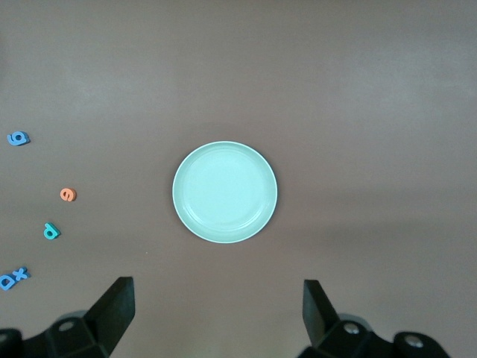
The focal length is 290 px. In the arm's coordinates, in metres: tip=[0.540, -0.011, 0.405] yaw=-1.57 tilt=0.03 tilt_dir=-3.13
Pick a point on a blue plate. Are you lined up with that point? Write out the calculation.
Blue plate: at (224, 186)
Going straight down, the gripper lands at: (232, 180)
Offset right in the image ≈ -0.016 m
Offset up in the image ≈ -0.012 m
Image right, in the arm's axes = (cos(yaw), sin(yaw)) = (cos(-1.57), sin(-1.57)) = (0.001, -1.000)
Image up, in the arm's axes = (-sin(yaw), cos(yaw)) = (1.000, 0.001)
Move = offset right × image right + offset up × image up = -0.016 × (0.001, -1.000) + (-0.012) × (1.000, 0.001) = (-0.012, 0.016) m
Goal = tip + move = (0.540, -0.011) + (-0.012, 0.016) = (0.528, 0.005) m
Length of the move = √((-0.012)² + 0.016²) = 0.02000 m
Lined up (within 0.02 m)? 0.02000 ≥ 0.02, so no
